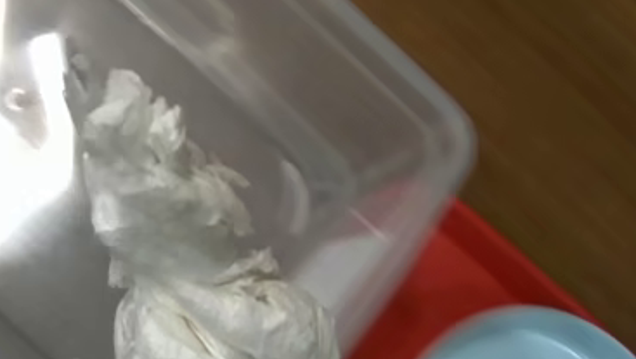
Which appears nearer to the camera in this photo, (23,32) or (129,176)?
(129,176)

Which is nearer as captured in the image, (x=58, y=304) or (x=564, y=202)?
(x=58, y=304)

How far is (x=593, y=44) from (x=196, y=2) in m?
0.28

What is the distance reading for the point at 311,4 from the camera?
233 mm

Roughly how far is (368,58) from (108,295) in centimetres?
16.0

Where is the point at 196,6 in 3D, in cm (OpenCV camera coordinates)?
(-6.3, -8.9, 29.3)

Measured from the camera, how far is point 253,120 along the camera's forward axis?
1.023ft

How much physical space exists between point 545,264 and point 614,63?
162mm

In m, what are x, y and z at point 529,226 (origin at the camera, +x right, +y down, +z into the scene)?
(0.127, 0.029, 0.362)

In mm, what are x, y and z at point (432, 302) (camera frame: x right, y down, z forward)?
(62, 68, 317)

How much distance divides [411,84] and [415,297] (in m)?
0.13

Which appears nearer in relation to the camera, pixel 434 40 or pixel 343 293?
pixel 343 293

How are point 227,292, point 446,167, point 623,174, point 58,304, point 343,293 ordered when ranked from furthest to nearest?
1. point 623,174
2. point 58,304
3. point 446,167
4. point 343,293
5. point 227,292

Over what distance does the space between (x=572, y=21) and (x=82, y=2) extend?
0.33 meters

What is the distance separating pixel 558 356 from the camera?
33.0 cm

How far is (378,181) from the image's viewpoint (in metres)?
0.28

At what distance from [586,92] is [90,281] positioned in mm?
342

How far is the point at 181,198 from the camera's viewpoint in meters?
0.10

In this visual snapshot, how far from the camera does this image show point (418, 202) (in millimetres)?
216

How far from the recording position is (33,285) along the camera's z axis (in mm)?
246

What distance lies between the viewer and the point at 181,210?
0.10 meters

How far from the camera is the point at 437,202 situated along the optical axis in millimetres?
218

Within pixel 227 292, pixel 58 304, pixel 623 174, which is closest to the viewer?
pixel 227 292
